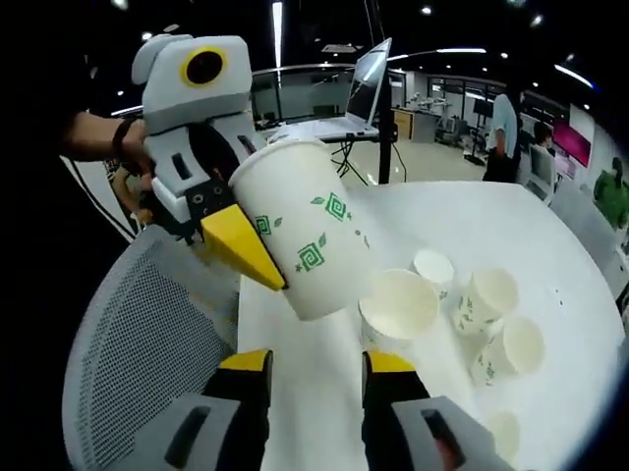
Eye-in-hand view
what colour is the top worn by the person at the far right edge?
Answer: it's green.
Can I get the width of the paper cup at [305, 229]?
Answer: around 4.5 centimetres
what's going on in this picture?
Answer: a hand-held gripper is holding a white paper cup with green patterns over a white table with more cups on it, in an office-like room with a laptop and a few people in the background.
